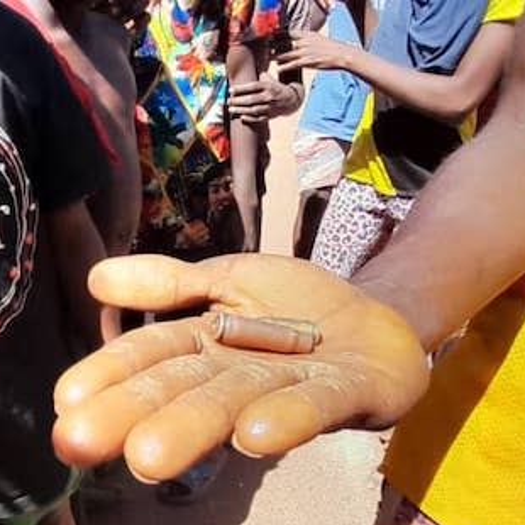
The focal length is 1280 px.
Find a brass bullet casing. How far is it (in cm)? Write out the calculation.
Location: (266, 334)
Opposite edges: (212, 327), (320, 339)
Apparent size = sqrt((320 - 212)^2 + (339 - 327)^2) = 109 px
Actual size ≈ 4.2 cm
Depth = focal length * actual size / apparent size = 1280 * 4.2 / 109 = 49.3 cm
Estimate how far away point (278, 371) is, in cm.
47.8
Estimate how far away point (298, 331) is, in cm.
49.7
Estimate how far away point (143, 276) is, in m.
0.497
